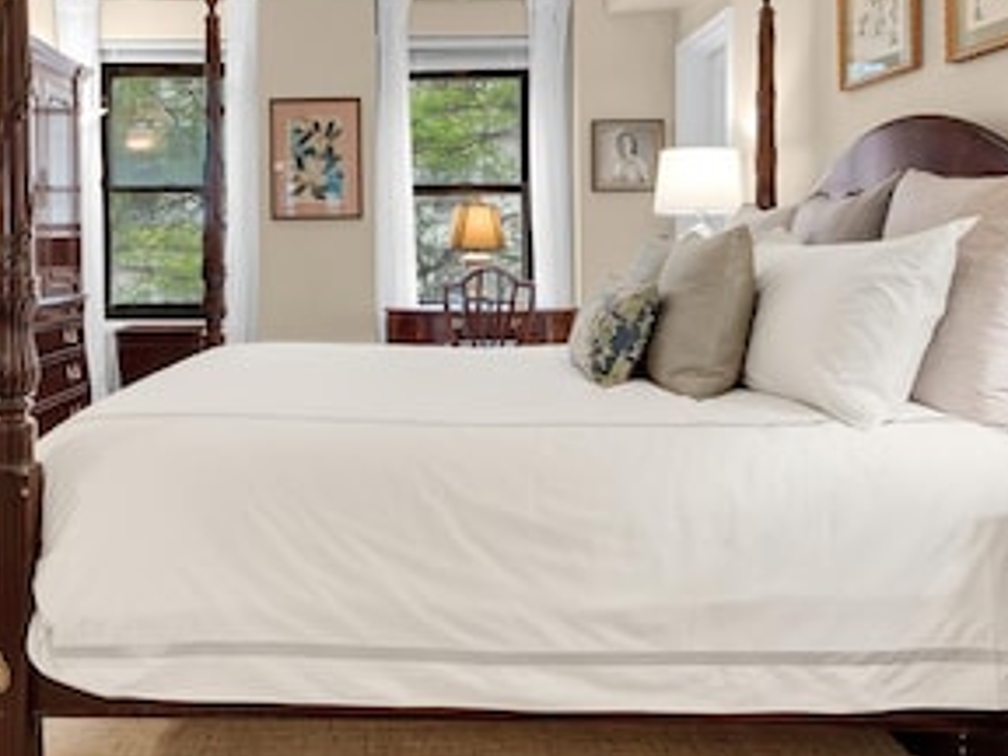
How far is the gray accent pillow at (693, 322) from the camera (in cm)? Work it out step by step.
Edges: (733, 225), (704, 399)
Real span ≈ 38.8 cm
Span in pixels = sqrt((733 - 704)^2 + (399 - 225)^2) = 176 px
Focal length ≈ 1030 px
Depth = focal length * real span / span in pixels = 1030 * 38.8 / 176 = 227.1 cm
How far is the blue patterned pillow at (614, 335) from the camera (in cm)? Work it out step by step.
Edges: (614, 288), (614, 385)
Real span ≈ 22.3 cm
Span in pixels = 385 - 288 = 97 px
Depth = focal length * real span / span in pixels = 1030 * 22.3 / 97 = 236.8 cm
